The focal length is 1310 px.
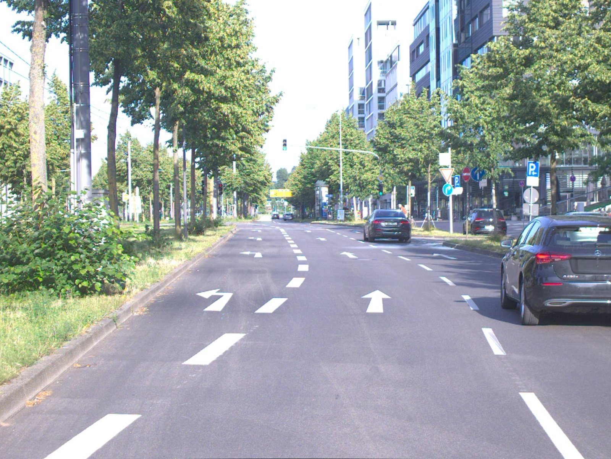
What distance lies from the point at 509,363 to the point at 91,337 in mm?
4391

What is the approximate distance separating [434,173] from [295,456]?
232ft

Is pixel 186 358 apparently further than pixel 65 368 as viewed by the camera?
Yes

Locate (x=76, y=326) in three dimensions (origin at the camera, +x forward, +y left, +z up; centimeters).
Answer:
(1335, 234, -98)

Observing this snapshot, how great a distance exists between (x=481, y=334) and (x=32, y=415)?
7704mm

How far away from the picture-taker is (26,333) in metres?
13.8

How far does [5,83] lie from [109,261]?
1579 inches

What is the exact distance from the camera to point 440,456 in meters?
8.27

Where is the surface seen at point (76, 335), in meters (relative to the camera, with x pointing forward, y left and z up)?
(13.30, 2.33, -1.07)

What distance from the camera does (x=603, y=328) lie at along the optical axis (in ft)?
56.1

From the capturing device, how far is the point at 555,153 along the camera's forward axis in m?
40.9

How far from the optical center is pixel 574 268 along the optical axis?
1612 centimetres

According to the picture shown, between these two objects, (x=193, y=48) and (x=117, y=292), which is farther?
(x=193, y=48)

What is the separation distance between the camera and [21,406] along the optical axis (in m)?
9.52

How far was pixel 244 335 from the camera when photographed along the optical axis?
15594mm

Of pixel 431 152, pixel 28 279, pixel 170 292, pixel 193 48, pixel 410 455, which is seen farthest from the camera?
pixel 431 152

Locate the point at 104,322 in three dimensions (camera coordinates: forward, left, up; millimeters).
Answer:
(15298, 2350, -1079)

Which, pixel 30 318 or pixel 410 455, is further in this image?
pixel 30 318

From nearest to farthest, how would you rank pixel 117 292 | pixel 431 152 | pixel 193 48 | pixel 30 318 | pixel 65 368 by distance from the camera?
pixel 65 368, pixel 30 318, pixel 117 292, pixel 193 48, pixel 431 152

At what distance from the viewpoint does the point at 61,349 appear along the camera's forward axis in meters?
12.4

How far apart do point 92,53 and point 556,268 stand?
11.1 m

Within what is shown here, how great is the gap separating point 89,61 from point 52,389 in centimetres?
1404

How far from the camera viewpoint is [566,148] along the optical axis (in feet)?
124
